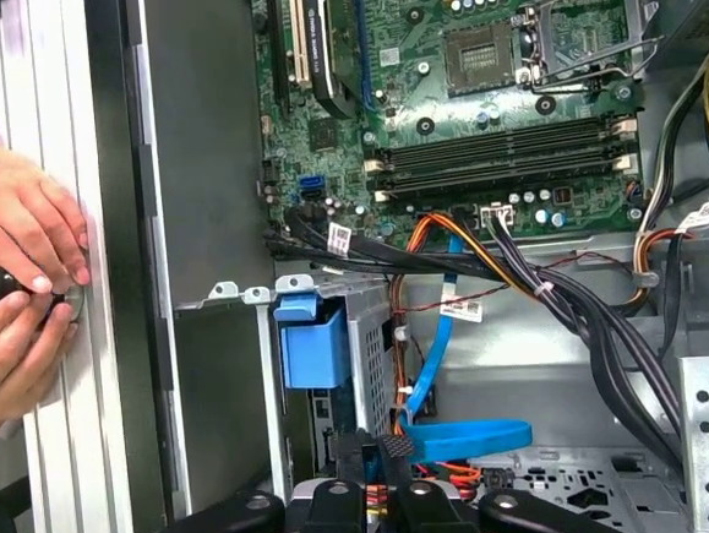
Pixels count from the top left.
(1) how far away is the spot at (438, 186) from the camera in this shot
Report lengths in inches.
Solution: 11.7
(2) I need to know if the spot at (141, 64) is closer than 14 in to the camera. Write 1 for yes and 0 for no.
Solution: 1
(3) So how far is the spot at (158, 143) from the spot at (58, 120) (inches)?
Solution: 11.7
(4) how far away is the spot at (42, 305) from the spot at (438, 186)
Report lengths in inches.
Solution: 13.3
